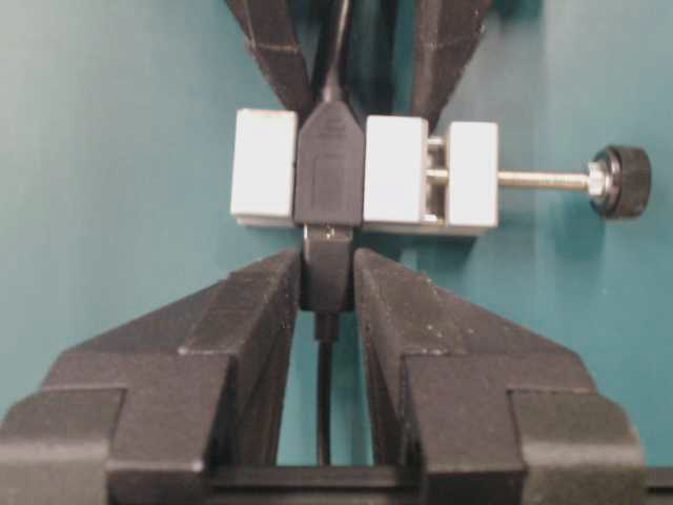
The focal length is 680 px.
**Please tell me whether the socket at 328,169 or the point at 426,371 is farther from the camera.**
The socket at 328,169.

**Estimate the camera's range to the point at 74,275. Give it in meters.**
0.173 m.

**The point at 273,238 and the point at 474,243: distance? Give it in meters.**
0.050 m.

**Checking: how far is the point at 273,238 from my camera right now? Give it in meters.**
0.170 m.

**How far off is the point at 159,197 from whoever took this picture? Give it in meters.**
0.172 m.

**i need the depth for the point at 493,407
Give it in meters.**
0.074 m.

**What distance separates the point at 178,444 from the camera? Give it in meters.**
0.067 m.

**Checking: how far is the socket at 328,169 from the point at 493,407? Give it in meters.**
0.097 m.

